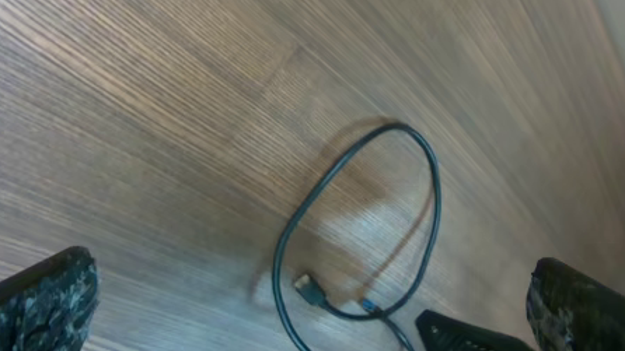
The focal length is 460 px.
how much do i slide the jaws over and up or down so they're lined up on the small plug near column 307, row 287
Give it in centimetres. 0.9cm to the left / 20.3cm down
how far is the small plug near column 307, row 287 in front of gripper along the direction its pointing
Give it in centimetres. Approximately 18.7cm
